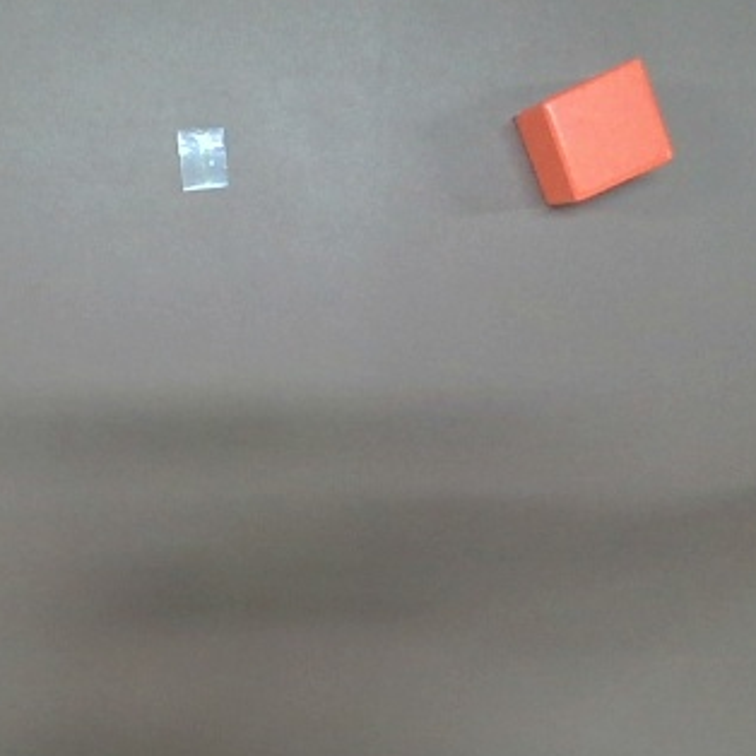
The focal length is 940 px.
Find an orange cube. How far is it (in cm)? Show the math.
Location: (598, 136)
Endpoints: (575, 87), (617, 184)
Size in pixels = sqrt((617 - 575)^2 + (184 - 87)^2) = 106 px
True size ≈ 4.9 cm
Depth = focal length * true size / size in pixels = 940 * 4.9 / 106 = 43.5 cm
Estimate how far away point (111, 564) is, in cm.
53.2
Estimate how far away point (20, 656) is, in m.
0.545
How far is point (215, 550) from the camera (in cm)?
52.9
